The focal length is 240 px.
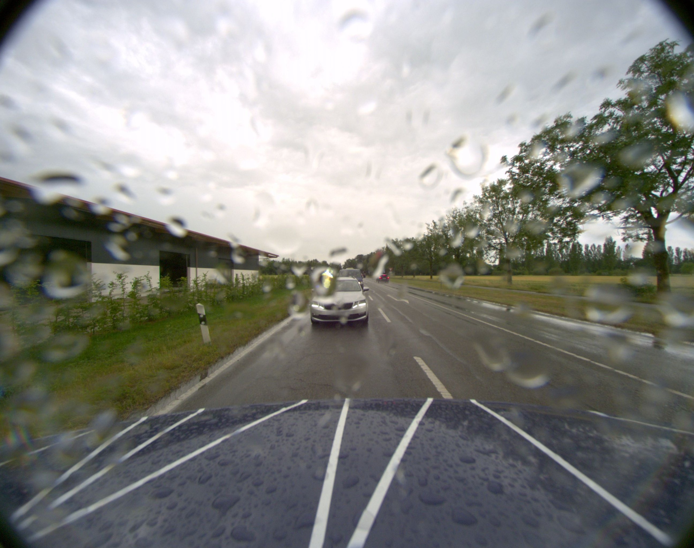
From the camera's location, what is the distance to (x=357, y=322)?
7.09 m

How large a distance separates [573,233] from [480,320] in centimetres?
1700

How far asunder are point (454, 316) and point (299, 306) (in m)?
7.05

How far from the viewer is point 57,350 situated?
6.01 metres

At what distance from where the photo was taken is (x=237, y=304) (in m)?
15.1

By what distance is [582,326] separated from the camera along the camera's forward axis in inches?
312

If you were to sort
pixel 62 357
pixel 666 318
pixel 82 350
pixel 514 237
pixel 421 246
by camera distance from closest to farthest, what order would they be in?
1. pixel 62 357
2. pixel 82 350
3. pixel 666 318
4. pixel 514 237
5. pixel 421 246

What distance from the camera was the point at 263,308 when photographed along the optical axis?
1355 cm

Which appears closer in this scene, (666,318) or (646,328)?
(646,328)

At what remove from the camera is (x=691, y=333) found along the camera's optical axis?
6979 millimetres

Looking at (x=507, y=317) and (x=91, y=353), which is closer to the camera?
(x=91, y=353)

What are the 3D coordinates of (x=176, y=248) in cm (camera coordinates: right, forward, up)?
(-2359, 3354, 394)

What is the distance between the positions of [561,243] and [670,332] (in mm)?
16483

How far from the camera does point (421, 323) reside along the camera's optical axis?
25.2ft

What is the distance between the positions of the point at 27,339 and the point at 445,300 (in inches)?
619

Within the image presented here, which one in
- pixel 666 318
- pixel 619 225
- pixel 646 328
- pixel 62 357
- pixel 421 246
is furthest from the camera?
pixel 421 246

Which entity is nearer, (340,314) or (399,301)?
(340,314)

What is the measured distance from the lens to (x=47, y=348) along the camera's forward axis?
6053mm

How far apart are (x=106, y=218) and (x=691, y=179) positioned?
42.7 metres

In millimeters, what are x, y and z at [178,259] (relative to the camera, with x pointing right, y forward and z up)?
(-45155, 64862, 4641)

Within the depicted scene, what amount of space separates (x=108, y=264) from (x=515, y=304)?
34.4 metres

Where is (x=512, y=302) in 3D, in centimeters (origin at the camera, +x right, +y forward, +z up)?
(941, 1397, -148)

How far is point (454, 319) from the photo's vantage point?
837 centimetres
